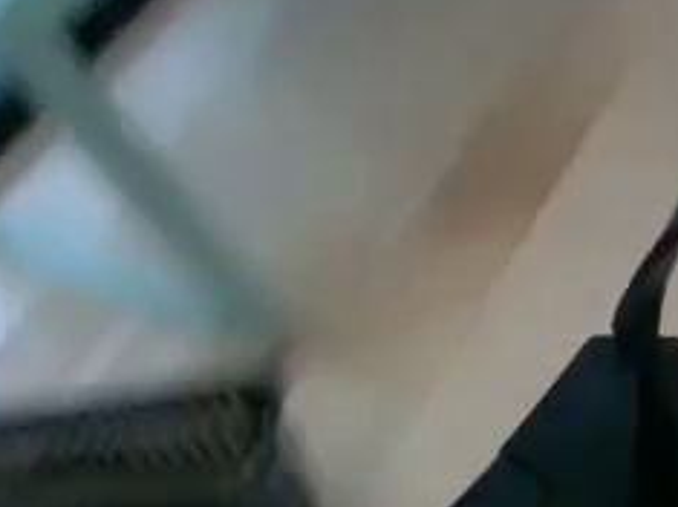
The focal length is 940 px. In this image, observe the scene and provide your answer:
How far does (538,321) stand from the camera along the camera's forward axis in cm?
30.3

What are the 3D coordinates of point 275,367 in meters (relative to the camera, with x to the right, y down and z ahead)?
(-0.020, 0.039, 0.340)

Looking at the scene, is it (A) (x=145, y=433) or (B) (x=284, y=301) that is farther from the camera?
(B) (x=284, y=301)

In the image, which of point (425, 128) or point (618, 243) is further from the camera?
point (425, 128)

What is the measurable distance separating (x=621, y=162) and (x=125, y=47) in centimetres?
29.6

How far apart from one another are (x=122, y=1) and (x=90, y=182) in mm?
145

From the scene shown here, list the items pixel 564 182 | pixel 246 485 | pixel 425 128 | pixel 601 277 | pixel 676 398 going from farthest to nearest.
1. pixel 425 128
2. pixel 564 182
3. pixel 601 277
4. pixel 246 485
5. pixel 676 398

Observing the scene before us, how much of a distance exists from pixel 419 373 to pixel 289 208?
0.349ft

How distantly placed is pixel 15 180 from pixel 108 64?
79 mm

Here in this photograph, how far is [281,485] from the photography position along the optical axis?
0.894 feet

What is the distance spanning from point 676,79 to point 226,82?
22.0cm

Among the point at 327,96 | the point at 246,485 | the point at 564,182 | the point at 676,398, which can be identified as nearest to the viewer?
the point at 676,398

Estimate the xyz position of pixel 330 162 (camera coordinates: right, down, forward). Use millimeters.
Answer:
(-2, -38, 397)

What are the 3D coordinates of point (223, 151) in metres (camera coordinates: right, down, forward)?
(-0.048, -0.046, 0.431)

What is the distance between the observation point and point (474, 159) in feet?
1.182

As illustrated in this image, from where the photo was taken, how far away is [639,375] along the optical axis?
89 millimetres

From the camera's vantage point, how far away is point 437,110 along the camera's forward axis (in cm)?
38.8

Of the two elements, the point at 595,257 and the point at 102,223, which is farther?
the point at 102,223

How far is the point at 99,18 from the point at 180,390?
337mm

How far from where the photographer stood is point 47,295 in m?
0.420

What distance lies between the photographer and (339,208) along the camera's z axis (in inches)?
14.85

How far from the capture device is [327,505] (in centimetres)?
29.8

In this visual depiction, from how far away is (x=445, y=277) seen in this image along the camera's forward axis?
1.087 feet
